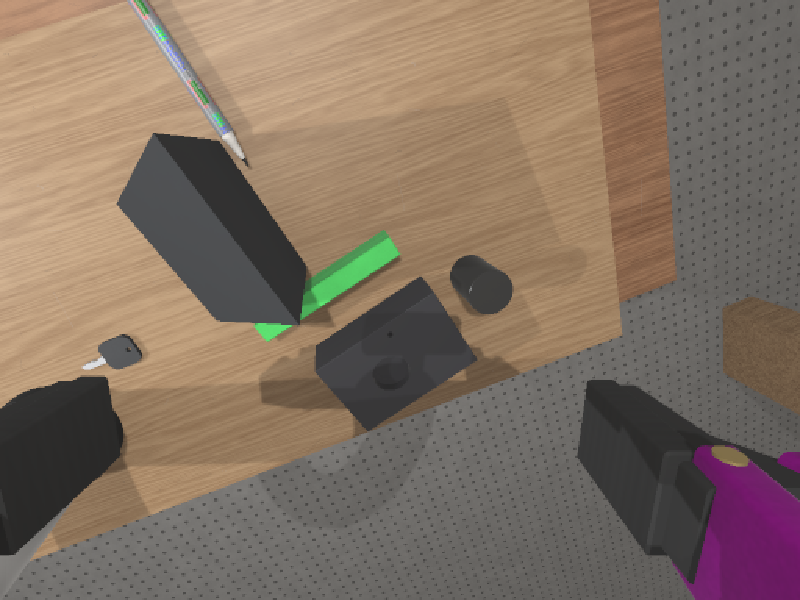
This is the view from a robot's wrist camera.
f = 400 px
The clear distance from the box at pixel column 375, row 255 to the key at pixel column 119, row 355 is 9.9 cm.
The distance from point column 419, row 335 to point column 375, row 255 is 7.1 cm.
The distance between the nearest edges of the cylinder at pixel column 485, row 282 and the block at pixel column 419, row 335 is 1.8 cm.
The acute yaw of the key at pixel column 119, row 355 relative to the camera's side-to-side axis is 20°.
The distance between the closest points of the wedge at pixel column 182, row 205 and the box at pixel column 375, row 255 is 0.9 cm.
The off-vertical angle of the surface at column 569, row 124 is 90°.
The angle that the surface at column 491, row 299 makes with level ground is 0°.
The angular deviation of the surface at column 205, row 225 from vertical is 36°.
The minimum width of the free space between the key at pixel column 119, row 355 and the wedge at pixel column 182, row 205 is 6.2 cm.
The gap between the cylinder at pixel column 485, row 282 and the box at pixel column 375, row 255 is 5.5 cm.
